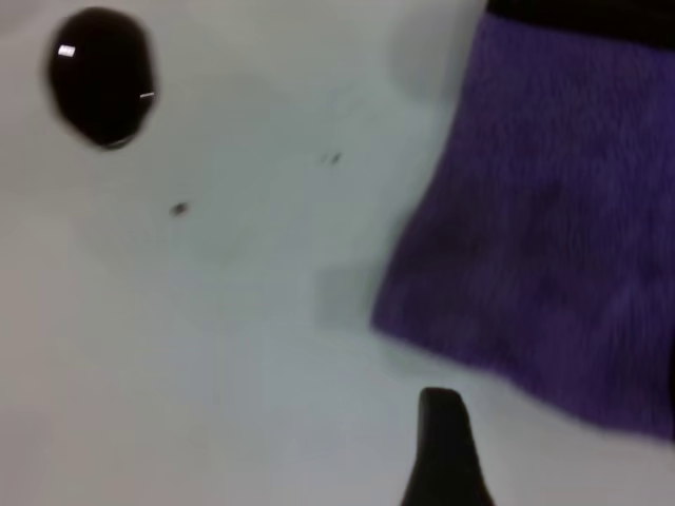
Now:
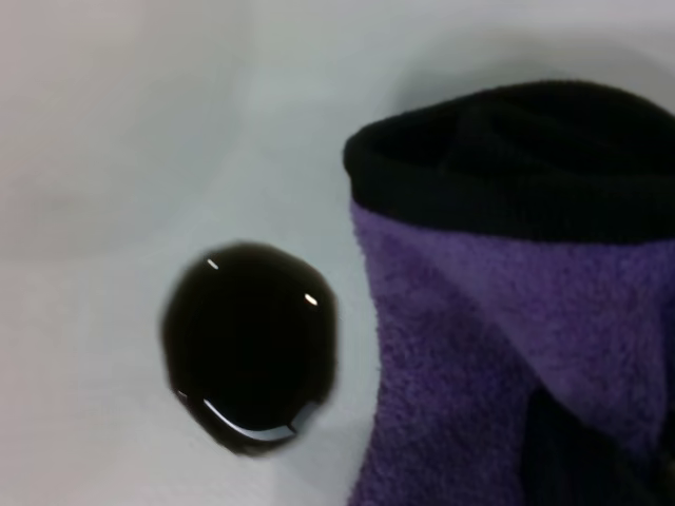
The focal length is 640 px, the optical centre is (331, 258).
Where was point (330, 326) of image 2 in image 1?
[148, 71]
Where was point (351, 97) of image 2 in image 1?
out of view
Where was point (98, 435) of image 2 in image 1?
[19, 177]
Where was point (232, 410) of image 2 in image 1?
[100, 141]
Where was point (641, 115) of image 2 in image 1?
out of view
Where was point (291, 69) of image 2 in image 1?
out of view
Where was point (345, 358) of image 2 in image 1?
[162, 91]
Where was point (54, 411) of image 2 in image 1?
out of view
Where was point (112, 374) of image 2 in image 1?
[19, 134]
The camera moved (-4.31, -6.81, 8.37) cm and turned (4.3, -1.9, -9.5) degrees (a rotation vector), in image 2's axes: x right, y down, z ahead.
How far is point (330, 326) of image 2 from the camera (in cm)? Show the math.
In image 1: (148, 71)
Lens distortion: small
Without the rotation = (148, 71) rotated by (-4.3, 1.9, 9.5) degrees = (203, 98)
Disparity in y = 98 − 326 = -228 px
Pixels from centre = 98 − 258 = -160 px
Depth = (focal length × move down − pixels from centre × move ahead) / disparity = (640 × (-6.81) − (-160) × 8.37) / (-228) = (-4358.4 − (-1339.2)) / (-228) = -3019.2 / (-228) = 13.2 cm
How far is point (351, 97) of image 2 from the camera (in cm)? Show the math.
In image 1: out of view, so can't triangulate
Depth ≈ 12.8 cm
